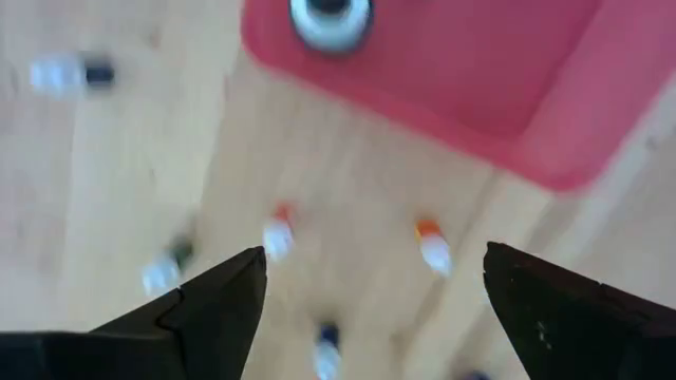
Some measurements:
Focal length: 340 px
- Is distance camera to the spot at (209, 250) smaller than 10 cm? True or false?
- false
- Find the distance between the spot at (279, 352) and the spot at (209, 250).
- 11.4 cm
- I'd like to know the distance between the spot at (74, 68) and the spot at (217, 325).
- 20.7 cm
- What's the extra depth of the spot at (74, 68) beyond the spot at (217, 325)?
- 12.6 cm
